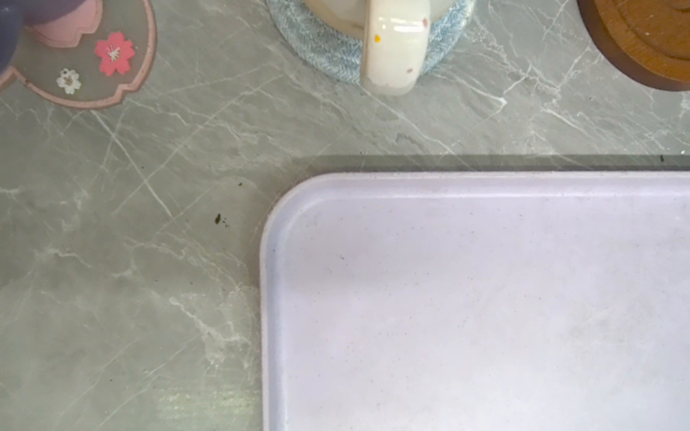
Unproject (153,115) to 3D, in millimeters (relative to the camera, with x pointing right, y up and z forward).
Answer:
(-88, 42, 213)

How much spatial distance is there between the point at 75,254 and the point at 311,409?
126 mm

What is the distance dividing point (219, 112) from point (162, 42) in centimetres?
3.9

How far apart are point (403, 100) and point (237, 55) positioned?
0.265 ft

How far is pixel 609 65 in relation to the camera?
0.224m

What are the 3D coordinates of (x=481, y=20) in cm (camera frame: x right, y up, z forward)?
(6.9, 9.0, 22.4)

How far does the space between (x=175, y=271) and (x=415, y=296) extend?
0.112 m

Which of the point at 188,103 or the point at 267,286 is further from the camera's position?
the point at 188,103

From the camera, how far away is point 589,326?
20.7 centimetres

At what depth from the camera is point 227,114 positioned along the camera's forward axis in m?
0.214

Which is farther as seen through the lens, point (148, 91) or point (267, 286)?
point (148, 91)

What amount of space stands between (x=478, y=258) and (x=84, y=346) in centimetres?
18.6

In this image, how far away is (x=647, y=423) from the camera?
203mm

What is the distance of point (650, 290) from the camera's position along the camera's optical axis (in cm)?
21.0

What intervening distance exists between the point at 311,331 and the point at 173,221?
3.13 inches

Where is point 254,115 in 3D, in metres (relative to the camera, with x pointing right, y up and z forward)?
(-0.042, 0.043, 0.215)

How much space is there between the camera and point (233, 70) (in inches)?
8.52

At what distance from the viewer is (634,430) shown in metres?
0.203

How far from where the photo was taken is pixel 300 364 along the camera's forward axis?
200mm

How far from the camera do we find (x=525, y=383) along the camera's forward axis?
0.203 m
